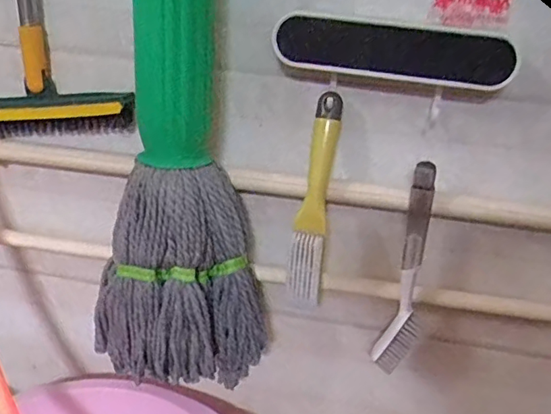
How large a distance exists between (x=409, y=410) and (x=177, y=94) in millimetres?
508

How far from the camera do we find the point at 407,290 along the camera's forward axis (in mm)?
576

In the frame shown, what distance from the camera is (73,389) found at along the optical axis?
2.276ft

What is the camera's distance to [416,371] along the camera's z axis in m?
0.685

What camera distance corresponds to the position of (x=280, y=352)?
2.308 feet

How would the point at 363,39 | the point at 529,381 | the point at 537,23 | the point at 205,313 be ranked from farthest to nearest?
the point at 529,381 → the point at 205,313 → the point at 363,39 → the point at 537,23

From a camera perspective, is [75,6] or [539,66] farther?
[75,6]

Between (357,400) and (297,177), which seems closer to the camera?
(297,177)

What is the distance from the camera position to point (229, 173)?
60.7cm

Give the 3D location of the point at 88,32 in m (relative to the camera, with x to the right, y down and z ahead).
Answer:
(-0.206, -0.191, 0.582)

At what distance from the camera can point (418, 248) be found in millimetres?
562

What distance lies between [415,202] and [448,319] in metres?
0.183

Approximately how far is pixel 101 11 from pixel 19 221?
0.977 ft

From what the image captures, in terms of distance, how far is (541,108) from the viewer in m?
0.530

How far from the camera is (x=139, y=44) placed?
490 millimetres

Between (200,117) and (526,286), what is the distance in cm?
45.1

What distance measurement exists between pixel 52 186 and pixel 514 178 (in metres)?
0.548

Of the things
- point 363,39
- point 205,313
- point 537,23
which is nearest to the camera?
point 537,23

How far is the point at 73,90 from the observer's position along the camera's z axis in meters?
0.607

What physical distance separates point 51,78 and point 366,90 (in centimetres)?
35.4

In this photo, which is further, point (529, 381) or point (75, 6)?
point (529, 381)

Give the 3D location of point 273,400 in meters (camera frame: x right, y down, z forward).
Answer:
(-0.003, 0.267, 0.735)

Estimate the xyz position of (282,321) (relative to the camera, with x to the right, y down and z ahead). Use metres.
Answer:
(0.009, 0.148, 0.684)
